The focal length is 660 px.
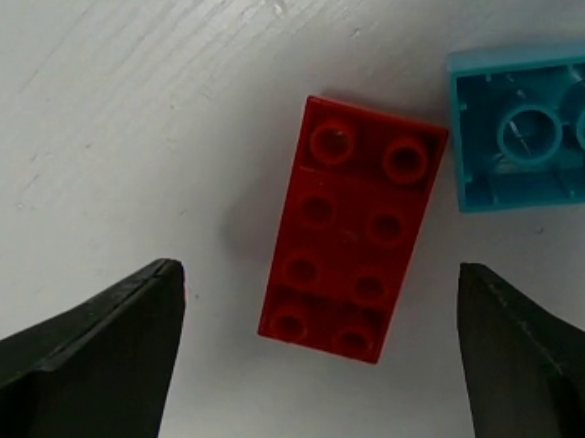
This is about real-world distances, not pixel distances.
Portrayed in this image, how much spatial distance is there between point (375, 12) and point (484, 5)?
0.081 feet

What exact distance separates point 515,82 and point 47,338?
0.099 meters

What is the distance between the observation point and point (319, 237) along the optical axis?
151 millimetres

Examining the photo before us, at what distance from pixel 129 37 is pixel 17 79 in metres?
0.033

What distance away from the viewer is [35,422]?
82 millimetres

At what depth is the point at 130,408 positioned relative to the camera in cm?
11.6

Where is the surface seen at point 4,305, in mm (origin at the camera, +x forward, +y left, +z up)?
(200, 85, -26)

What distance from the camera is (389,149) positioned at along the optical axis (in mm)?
139

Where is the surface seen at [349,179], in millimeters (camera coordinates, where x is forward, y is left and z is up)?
(144, -13, 9)

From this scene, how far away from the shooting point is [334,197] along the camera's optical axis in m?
0.146

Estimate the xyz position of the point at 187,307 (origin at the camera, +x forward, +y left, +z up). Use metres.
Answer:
(0.190, 0.030, -0.025)

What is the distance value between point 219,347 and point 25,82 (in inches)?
3.51

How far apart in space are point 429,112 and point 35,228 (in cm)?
11.3

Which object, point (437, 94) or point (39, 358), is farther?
point (437, 94)

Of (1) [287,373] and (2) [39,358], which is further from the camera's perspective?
(1) [287,373]

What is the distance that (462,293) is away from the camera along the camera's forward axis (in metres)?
0.141

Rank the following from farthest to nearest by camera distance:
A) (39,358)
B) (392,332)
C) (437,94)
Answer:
(392,332) → (437,94) → (39,358)

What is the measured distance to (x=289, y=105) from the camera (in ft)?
0.528

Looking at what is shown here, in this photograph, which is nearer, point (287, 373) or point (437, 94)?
point (437, 94)

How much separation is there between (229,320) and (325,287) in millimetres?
45

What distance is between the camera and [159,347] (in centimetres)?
13.3

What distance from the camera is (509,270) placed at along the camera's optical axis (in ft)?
0.554

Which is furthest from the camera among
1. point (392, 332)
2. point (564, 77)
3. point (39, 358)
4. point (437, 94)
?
point (392, 332)
